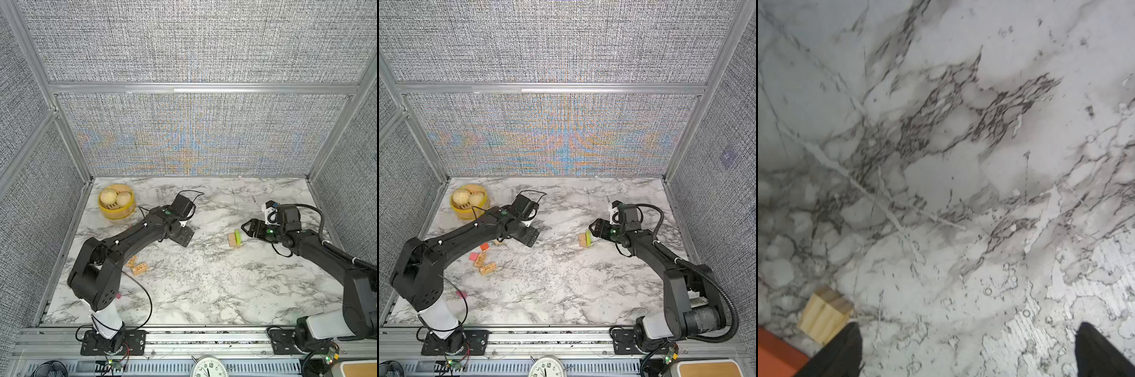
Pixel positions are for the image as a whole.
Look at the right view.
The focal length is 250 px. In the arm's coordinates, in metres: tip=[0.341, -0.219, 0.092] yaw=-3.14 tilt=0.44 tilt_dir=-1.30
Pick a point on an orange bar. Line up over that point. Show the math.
Orange bar: at (767, 360)
Spot straight below the gripper: (979, 263)
Error right in the image ≈ -0.167 m
Error up in the image ≈ -0.075 m
Image right, in the arm's axes = (cos(yaw), sin(yaw)) = (cos(-3.14), sin(-3.14)) = (-1.000, -0.002)
Image up, in the arm's axes = (-sin(yaw), cos(yaw)) = (0.002, -1.000)
Move = error right * image right + error up * image up = -0.167 * (-1.000, -0.002) + (-0.075) * (0.002, -1.000) = (0.167, 0.075) m
Target = tip + move = (0.341, -0.219) + (0.167, 0.075) = (0.508, -0.144) m
Length of the move = sqrt(0.167^2 + 0.075^2) = 0.183 m
Lined up to begin with (within 0.02 m)? 0.183 >= 0.02, so no
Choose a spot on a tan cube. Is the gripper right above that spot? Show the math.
Tan cube: at (825, 315)
Spot straight below the gripper: (979, 263)
Error right in the image ≈ -0.116 m
Error up in the image ≈ -0.038 m
Image right, in the arm's axes = (cos(yaw), sin(yaw)) = (cos(-3.14), sin(-3.14)) = (-1.000, -0.002)
Image up, in the arm's axes = (-sin(yaw), cos(yaw)) = (0.002, -1.000)
Move = error right * image right + error up * image up = -0.116 * (-1.000, -0.002) + (-0.038) * (0.002, -1.000) = (0.116, 0.038) m
Target = tip + move = (0.341, -0.219) + (0.116, 0.038) = (0.457, -0.181) m
Length of the move = sqrt(0.116^2 + 0.038^2) = 0.122 m
Lined up (within 0.02 m)? 0.122 >= 0.02, so no
